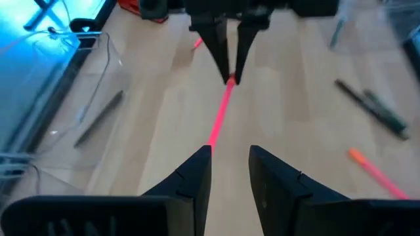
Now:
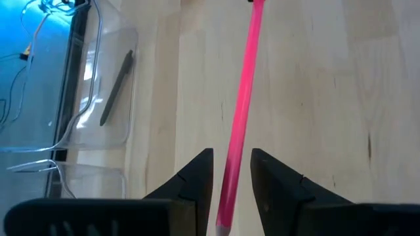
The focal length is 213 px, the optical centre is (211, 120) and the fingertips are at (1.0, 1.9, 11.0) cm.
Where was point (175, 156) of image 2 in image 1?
[140, 184]
